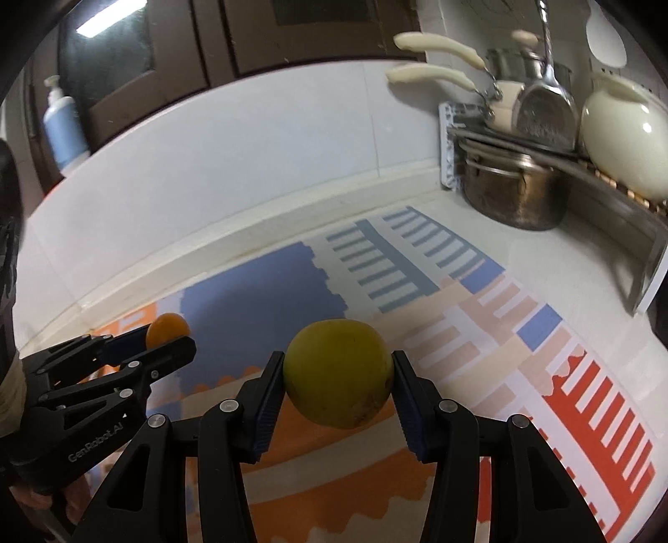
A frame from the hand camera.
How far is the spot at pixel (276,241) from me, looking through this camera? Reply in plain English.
From the viewpoint of this photo, the spot at pixel (276,241) is 0.37 meters away.

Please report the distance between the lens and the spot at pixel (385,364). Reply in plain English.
The camera depth at the spot at pixel (385,364) is 0.09 meters.

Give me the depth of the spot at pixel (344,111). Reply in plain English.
The spot at pixel (344,111) appears at a camera distance of 0.31 meters.

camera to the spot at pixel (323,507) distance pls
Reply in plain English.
Measured from the camera, the spot at pixel (323,507) is 0.12 meters away.

